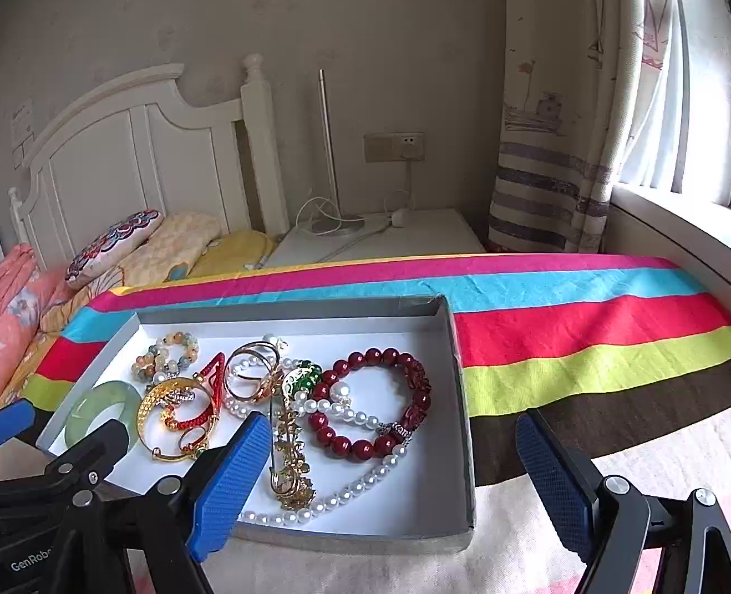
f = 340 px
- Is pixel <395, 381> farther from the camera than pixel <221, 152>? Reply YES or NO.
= NO.
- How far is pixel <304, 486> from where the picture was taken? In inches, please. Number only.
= 5.8
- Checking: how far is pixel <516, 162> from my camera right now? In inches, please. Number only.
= 26.0
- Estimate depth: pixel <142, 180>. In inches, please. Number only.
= 38.1
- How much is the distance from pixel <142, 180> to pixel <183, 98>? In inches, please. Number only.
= 12.4
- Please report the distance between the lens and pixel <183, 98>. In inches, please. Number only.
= 34.3
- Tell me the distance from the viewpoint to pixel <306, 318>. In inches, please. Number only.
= 10.4
